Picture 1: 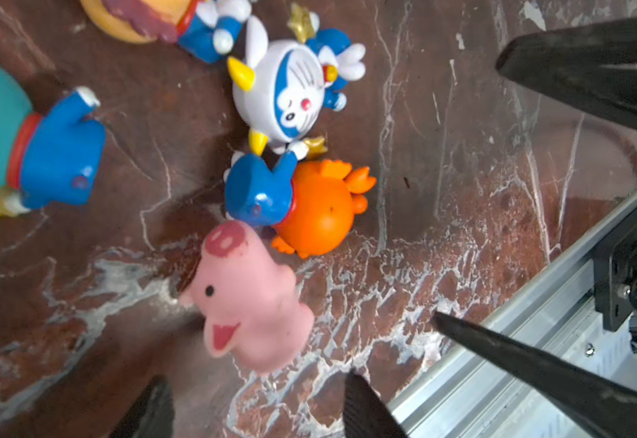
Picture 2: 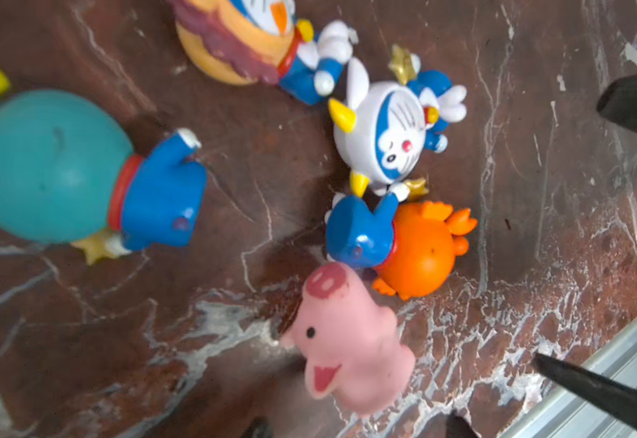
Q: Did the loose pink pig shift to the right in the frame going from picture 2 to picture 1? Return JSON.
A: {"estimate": "no"}
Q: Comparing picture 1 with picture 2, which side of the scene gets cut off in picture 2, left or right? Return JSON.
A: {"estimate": "right"}
